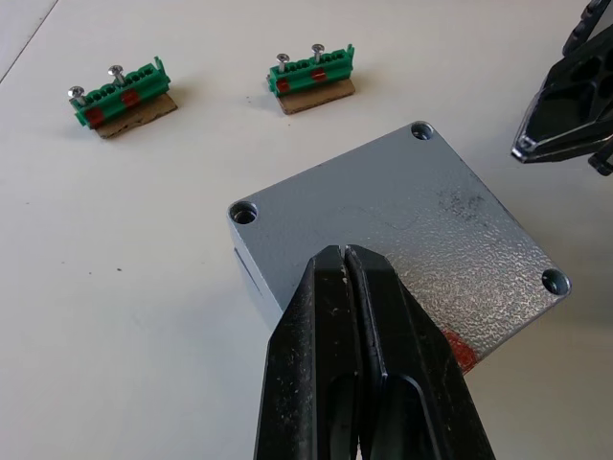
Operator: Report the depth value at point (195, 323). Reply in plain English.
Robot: In camera coordinates, point (195, 323) has a depth of 0.150m.
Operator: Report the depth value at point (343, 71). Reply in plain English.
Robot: In camera coordinates, point (343, 71) has a depth of 0.205m.
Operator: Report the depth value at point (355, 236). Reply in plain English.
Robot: In camera coordinates, point (355, 236) has a depth of 0.110m.
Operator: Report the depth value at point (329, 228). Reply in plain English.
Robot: In camera coordinates, point (329, 228) has a depth of 0.111m.
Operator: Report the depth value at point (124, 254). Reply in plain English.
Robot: In camera coordinates, point (124, 254) has a depth of 0.162m.
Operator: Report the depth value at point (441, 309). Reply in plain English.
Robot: In camera coordinates, point (441, 309) has a depth of 0.100m.
